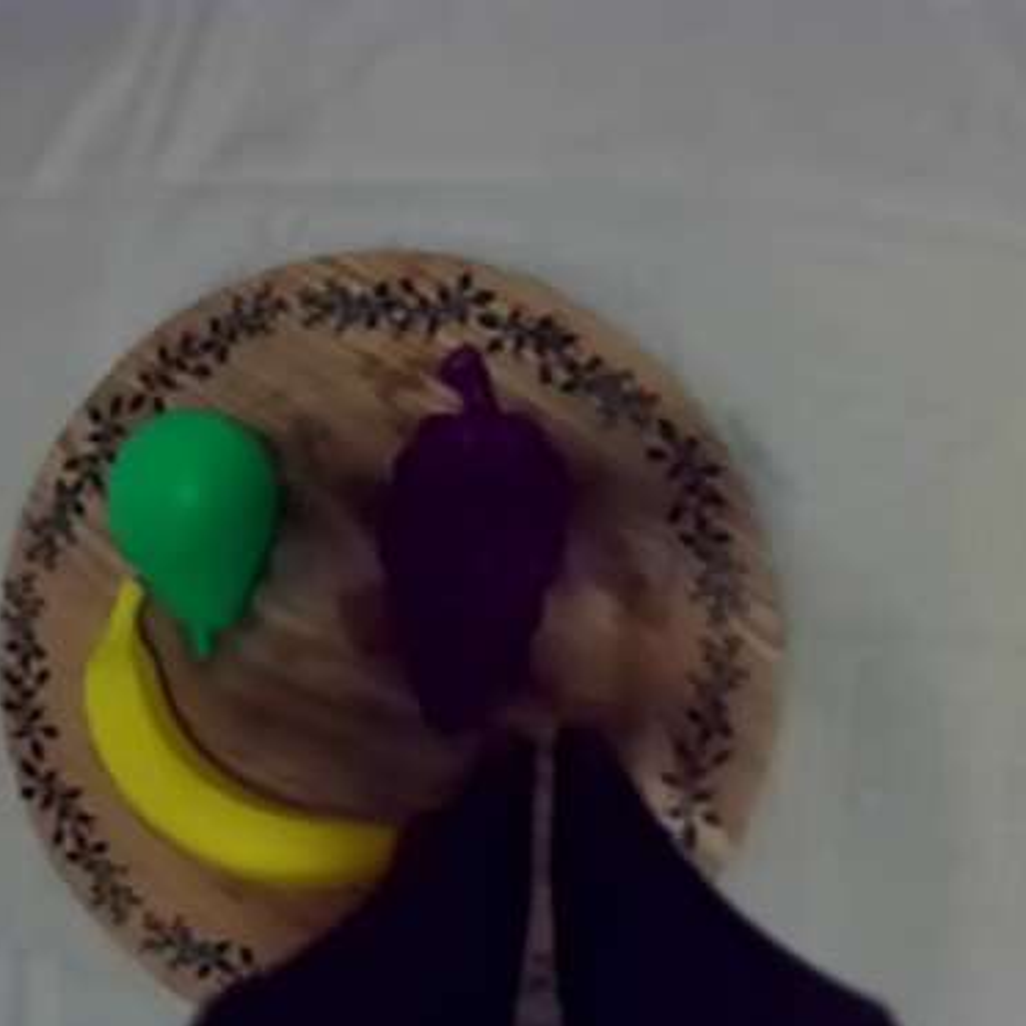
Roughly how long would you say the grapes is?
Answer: around 4.3 in
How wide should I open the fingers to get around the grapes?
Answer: around 2.6 in
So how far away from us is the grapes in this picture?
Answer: around 13.6 in
